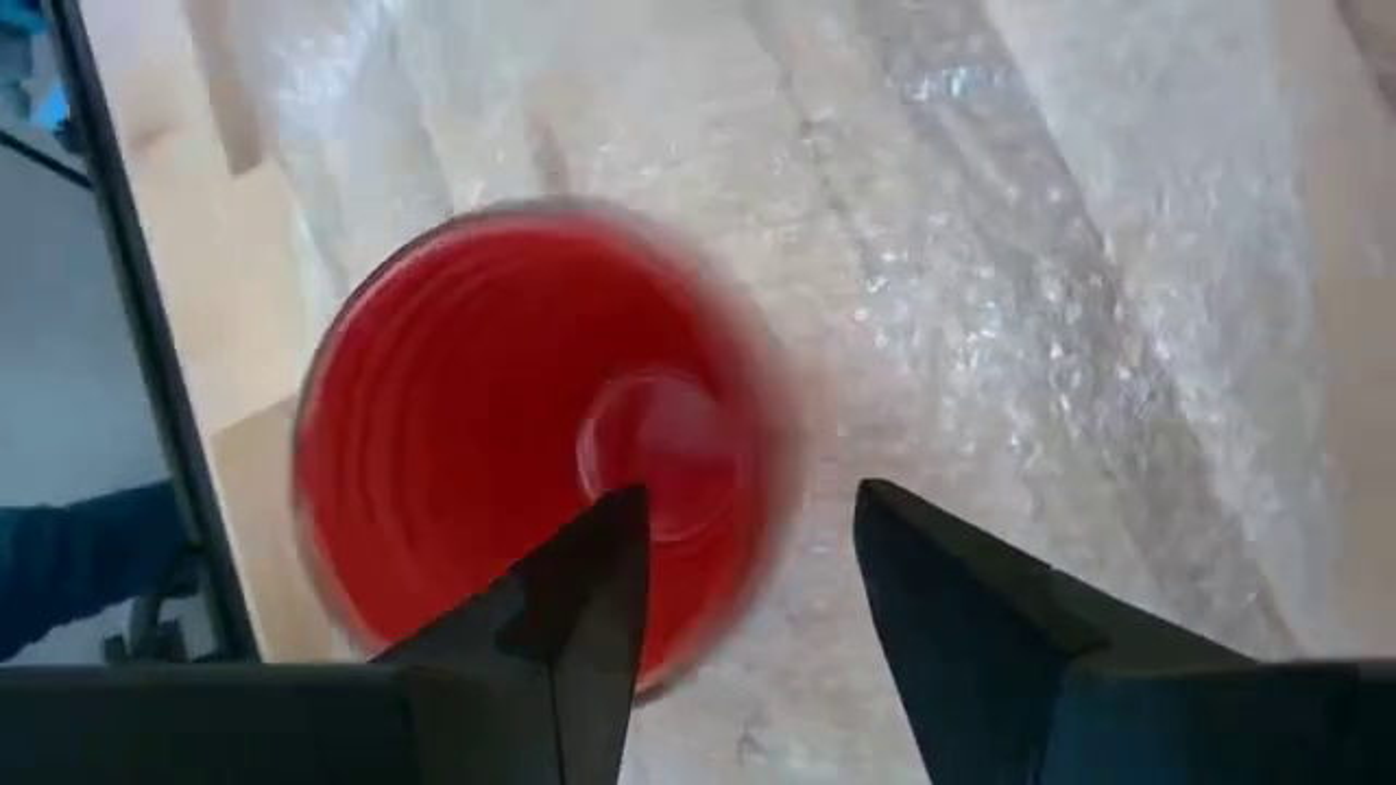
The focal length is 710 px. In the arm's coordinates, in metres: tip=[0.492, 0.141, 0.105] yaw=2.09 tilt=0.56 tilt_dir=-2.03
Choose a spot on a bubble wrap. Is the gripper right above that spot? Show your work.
Bubble wrap: pixel (982, 177)
Going straight down, the gripper lands at: (848, 493)
Error right in the image ~ 0.039 m
Error up in the image ~ 0.087 m
Image right, in the arm's axes = (cos(yaw), sin(yaw)) = (cos(2.09), sin(2.09)) = (-0.496, 0.868)
Image up, in the arm's axes = (-sin(yaw), cos(yaw)) = (-0.868, -0.496)
Move = error right * image right + error up * image up = 0.039 * (-0.496, 0.868) + 0.087 * (-0.868, -0.496) = (-0.095, -0.009) m
Target = tip + move = (0.492, 0.141) + (-0.095, -0.009) = (0.397, 0.132) m
Distance to move = sqrt((-0.095)**2 + (-0.009)**2) = 0.095 m
Lined up (within 0.02 m)? 0.095 >= 0.02, so no
